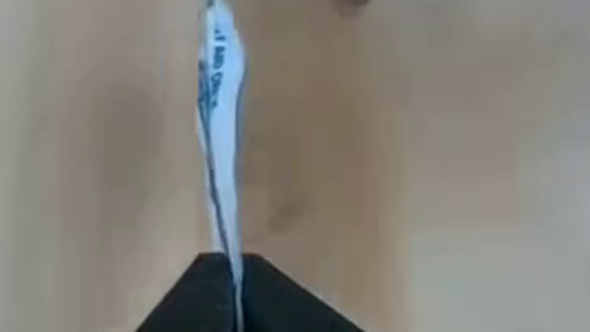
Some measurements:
1. Give the depth of point x=16, y=133 relative to the camera.
Estimated at 15.7 centimetres.
2. how far point x=16, y=133 from point x=351, y=130
Approximately 7.6 centimetres.
3. how far away is point x=210, y=297 from the camera in this shot
The depth is 8.7 centimetres.
4. Find the real distance, not the image one, between point x=210, y=297 and point x=293, y=137.
roughly 7.5 centimetres
